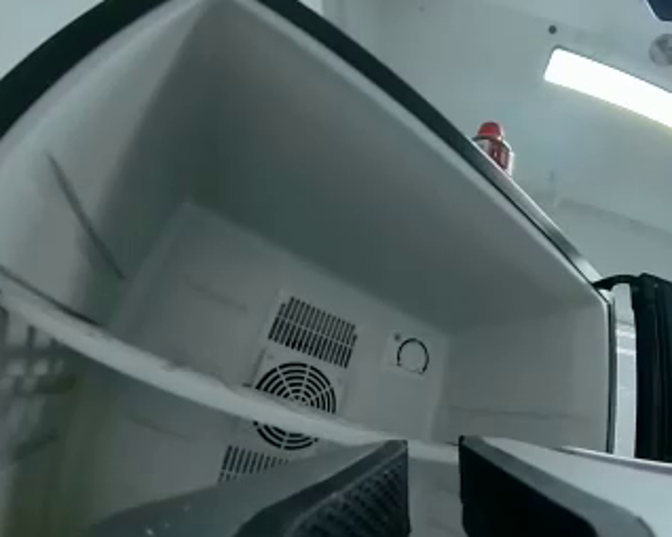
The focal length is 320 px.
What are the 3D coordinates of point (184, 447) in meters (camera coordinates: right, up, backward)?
(-0.132, -0.143, -0.246)

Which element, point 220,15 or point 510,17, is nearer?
point 220,15

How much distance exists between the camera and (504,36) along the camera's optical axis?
1592 mm

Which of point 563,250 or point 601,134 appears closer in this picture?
point 563,250

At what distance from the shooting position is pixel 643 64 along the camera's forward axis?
3.827 ft

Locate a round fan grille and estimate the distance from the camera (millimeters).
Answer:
[299, 394], 289 millimeters

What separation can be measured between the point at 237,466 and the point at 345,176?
10.00 inches

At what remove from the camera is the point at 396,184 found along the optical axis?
0.647 feet

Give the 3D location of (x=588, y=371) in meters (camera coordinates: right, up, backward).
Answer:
(0.212, -0.091, -0.209)

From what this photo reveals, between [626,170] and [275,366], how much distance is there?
298.3cm

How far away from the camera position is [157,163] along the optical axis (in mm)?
194

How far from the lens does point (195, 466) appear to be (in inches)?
9.67

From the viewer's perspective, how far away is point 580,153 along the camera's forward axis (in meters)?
1.968

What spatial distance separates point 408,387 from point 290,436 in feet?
0.475

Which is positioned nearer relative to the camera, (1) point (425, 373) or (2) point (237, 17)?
(2) point (237, 17)

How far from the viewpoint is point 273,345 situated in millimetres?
302

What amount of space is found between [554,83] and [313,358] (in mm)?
1780

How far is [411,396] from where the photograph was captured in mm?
346
